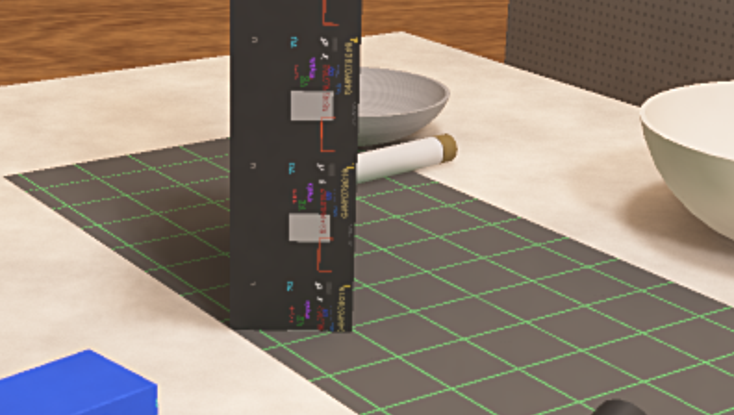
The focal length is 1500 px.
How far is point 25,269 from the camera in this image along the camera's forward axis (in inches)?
31.66

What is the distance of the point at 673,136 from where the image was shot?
930 mm

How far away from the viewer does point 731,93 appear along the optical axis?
958 mm

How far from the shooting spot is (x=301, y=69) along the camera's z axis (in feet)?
2.277

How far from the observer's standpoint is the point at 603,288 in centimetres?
80.6

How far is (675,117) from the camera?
36.81 inches

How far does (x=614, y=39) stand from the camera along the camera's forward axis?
4.444 feet
